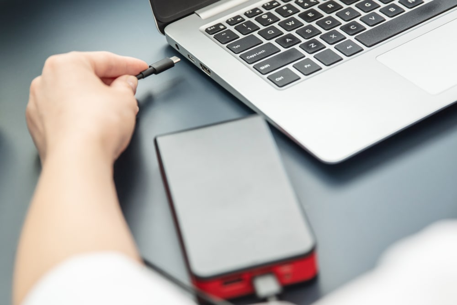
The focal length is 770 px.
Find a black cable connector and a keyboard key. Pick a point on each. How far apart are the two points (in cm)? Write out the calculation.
Black cable connector: pixel (158, 67), depth ≈ 61.8 cm
Keyboard key: pixel (278, 61), depth ≈ 59.0 cm
Offset in the image plane ≈ 9.5 cm
Depth offset = 61.8 − 59.0 = 2.8 cm
Distance = √(offset in the image plane² + depth offset²) = √(9.5² + 2.8²) = 9.9 cm
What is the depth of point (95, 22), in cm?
69.3
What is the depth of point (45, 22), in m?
0.69
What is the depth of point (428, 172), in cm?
52.5
